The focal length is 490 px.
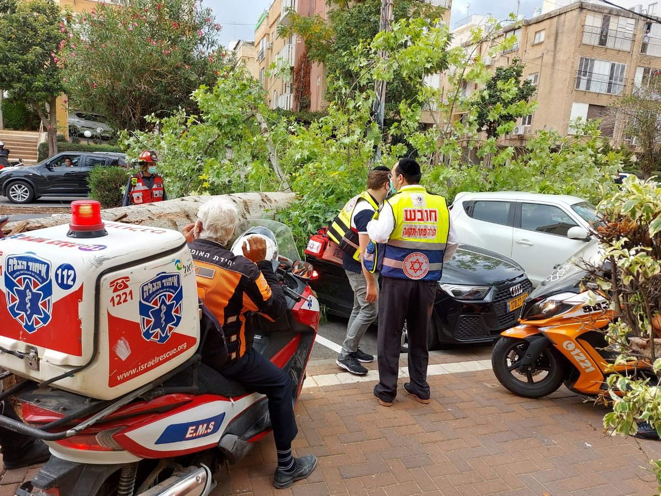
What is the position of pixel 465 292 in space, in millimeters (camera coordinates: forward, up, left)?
(4984, -454, -1380)

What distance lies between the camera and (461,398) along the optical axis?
4117 millimetres

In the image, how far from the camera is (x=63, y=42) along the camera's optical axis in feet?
51.1

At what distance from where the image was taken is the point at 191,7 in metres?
15.9

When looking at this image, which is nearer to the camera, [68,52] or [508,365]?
[508,365]

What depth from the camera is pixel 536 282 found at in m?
6.84

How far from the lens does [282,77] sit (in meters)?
8.64

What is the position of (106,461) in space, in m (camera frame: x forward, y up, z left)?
(2.01, -0.88, 0.92)

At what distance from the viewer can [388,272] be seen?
148 inches

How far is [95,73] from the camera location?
1398 centimetres

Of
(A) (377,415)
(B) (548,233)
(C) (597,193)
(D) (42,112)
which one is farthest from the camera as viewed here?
(D) (42,112)

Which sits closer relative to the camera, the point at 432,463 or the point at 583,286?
the point at 583,286

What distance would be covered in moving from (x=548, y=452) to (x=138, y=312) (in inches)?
116

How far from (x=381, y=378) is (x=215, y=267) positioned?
1990 mm

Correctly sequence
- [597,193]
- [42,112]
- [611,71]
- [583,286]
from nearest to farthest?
[583,286] → [597,193] → [42,112] → [611,71]

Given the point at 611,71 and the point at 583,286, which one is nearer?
the point at 583,286

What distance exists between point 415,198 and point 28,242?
262 cm

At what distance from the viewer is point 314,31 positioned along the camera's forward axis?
70.2ft

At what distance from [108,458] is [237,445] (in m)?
0.74

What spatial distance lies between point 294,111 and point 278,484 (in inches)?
1089

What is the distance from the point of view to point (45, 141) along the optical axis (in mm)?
23016

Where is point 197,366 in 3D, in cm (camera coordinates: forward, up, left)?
(231, -56, 63)

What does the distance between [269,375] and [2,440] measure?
143 cm
